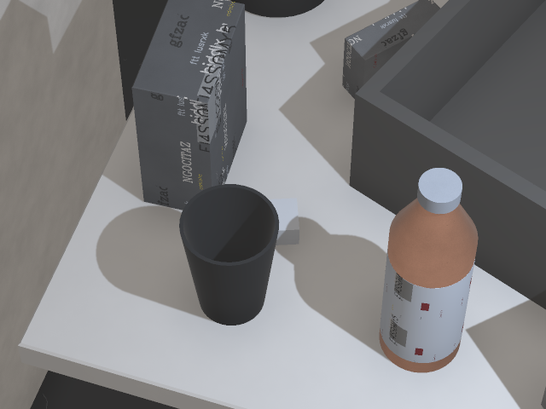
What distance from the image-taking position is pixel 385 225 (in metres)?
1.377

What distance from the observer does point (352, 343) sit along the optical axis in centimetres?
131.2

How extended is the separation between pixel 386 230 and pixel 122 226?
0.705ft

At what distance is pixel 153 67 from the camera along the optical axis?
4.202 feet

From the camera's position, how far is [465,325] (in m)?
1.322

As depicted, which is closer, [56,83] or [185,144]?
[185,144]

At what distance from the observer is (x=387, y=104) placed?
51.06 inches

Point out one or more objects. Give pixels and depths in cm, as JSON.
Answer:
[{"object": "cup", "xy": [229, 238], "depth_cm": 131.7}]

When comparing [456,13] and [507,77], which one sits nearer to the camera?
[456,13]

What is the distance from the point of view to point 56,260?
1.953 meters

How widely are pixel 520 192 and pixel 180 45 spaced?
11.10 inches

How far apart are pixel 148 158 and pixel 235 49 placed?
0.364 feet

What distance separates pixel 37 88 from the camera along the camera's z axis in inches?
68.45

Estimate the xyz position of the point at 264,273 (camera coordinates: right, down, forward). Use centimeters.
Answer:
(-0.7, 5.2, 127.1)

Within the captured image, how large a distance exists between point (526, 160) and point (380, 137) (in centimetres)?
15.8

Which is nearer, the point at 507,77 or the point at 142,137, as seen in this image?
the point at 142,137

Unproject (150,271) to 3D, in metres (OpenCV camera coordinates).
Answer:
(-0.098, 0.054, 1.351)

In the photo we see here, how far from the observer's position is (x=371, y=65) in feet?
4.623
